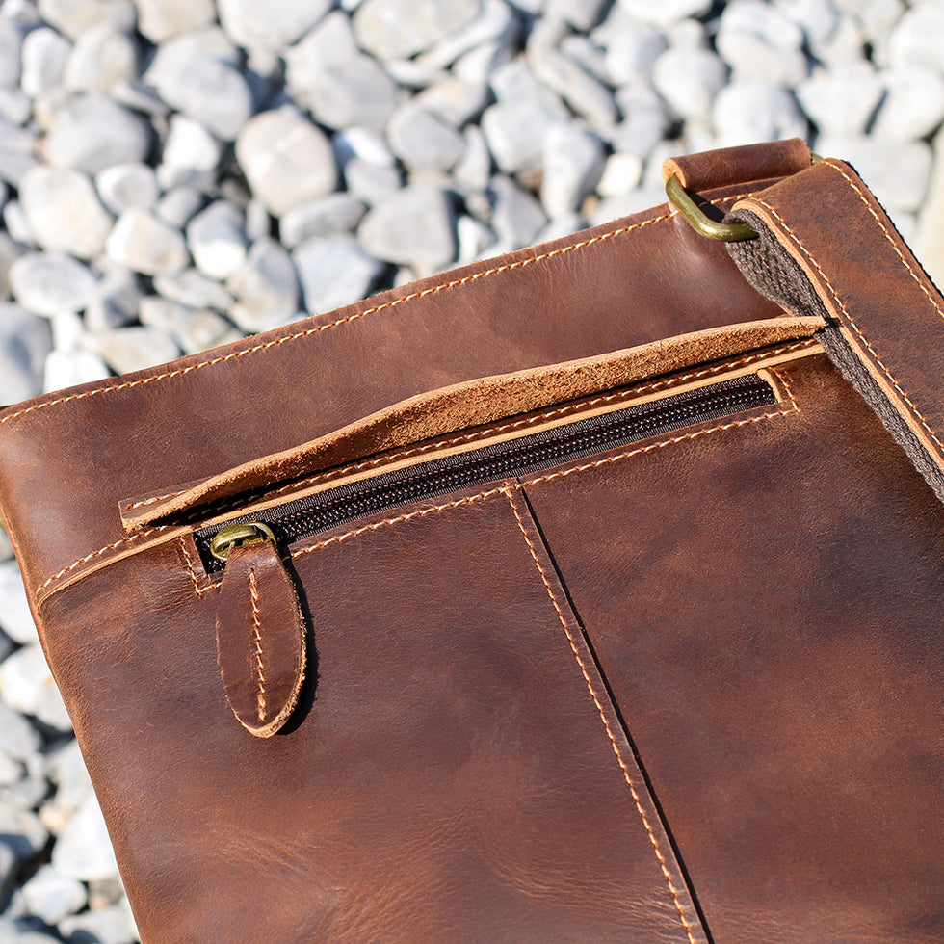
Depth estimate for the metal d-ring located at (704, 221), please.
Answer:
Approx. 0.38 metres.
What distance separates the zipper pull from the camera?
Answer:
Approx. 0.34 metres.
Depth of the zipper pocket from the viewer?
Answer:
Approx. 0.36 metres.
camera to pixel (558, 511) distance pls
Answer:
Approx. 0.35 metres.
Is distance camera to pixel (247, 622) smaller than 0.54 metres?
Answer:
Yes.
